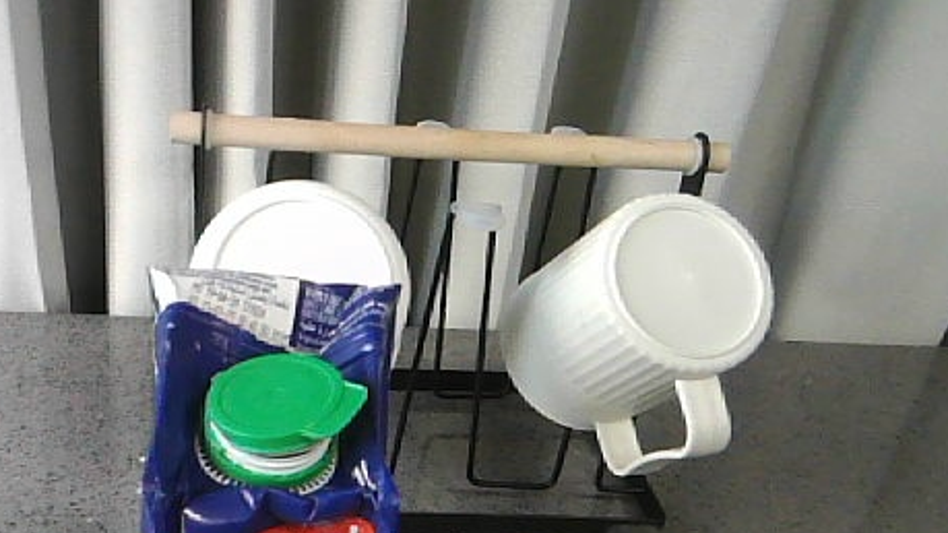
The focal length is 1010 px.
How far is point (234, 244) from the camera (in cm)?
38.7
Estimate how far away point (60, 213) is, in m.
0.600
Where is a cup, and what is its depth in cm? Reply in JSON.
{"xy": [635, 321], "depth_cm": 38.6}
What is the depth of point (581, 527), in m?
0.479
